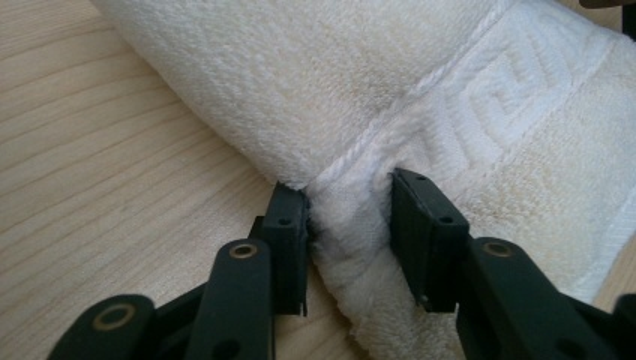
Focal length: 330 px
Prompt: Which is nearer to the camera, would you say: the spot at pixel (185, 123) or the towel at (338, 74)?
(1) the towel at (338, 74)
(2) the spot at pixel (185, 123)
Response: (1)

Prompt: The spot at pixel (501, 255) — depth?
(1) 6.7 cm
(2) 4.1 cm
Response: (1)

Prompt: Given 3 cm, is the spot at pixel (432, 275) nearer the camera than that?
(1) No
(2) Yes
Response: (1)

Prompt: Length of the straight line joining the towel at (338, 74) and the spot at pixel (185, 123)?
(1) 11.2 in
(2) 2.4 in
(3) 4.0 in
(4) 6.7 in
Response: (2)

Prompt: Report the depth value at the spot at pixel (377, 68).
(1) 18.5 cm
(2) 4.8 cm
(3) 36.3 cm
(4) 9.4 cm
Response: (4)

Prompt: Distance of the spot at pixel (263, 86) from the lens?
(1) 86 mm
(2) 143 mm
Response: (1)

